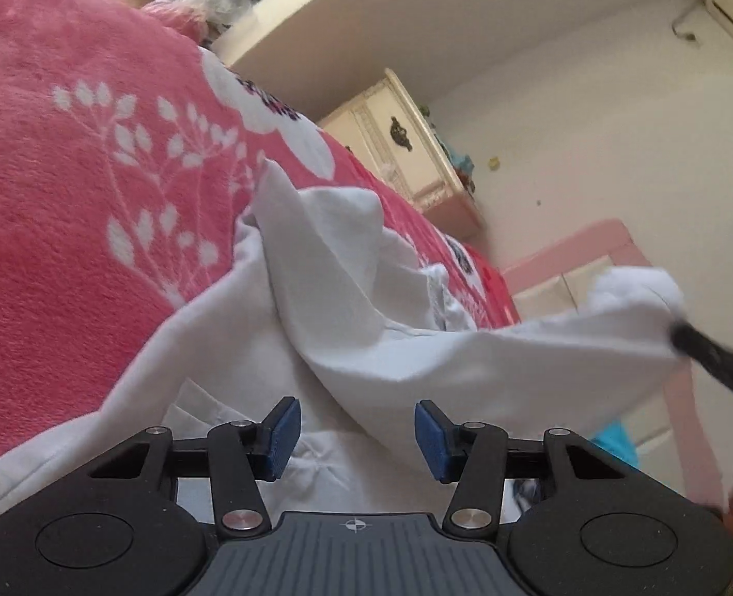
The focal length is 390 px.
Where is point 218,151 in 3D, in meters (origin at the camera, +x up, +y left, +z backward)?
(0.094, 0.093, -0.219)

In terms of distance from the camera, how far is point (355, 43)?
116.0 cm

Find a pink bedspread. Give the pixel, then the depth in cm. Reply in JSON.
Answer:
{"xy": [46, 194], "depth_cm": 10.6}

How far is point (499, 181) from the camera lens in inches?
54.75

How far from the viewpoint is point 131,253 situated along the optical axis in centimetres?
13.7

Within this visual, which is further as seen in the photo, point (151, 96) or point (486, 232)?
point (486, 232)

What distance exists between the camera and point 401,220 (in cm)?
52.6

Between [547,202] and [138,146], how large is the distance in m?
1.407

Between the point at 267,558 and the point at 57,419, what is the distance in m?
0.088

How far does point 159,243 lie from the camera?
152mm

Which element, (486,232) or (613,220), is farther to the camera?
(486,232)

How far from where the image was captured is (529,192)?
4.362ft

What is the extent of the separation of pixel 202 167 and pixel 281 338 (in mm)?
109

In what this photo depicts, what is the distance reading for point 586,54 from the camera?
122.8 centimetres

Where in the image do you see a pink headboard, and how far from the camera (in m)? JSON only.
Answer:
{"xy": [589, 246], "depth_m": 1.136}

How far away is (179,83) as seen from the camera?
20.7 cm

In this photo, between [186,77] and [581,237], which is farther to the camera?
[581,237]

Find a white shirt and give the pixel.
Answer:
[356,308]

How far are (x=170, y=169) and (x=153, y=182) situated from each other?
0.71 inches

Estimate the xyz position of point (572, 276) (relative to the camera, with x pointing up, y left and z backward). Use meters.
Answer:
(0.076, -0.675, -1.140)
